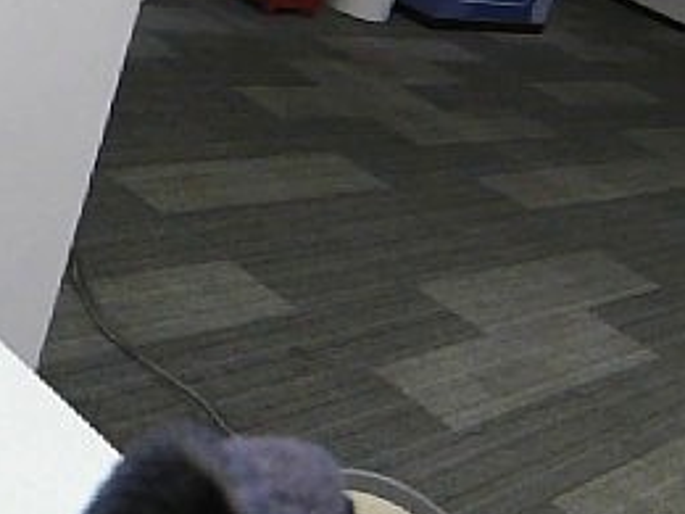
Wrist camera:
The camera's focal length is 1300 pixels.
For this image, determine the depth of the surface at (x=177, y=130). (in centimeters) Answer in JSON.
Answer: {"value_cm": 417.8}
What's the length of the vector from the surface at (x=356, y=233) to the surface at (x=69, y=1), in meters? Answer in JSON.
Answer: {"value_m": 2.446}
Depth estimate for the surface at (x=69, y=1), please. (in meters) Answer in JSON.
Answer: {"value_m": 1.437}
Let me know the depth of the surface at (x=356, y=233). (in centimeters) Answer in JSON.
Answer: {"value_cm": 384.8}
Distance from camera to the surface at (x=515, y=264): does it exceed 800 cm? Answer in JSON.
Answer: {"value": false}
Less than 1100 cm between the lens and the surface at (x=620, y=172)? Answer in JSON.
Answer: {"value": true}
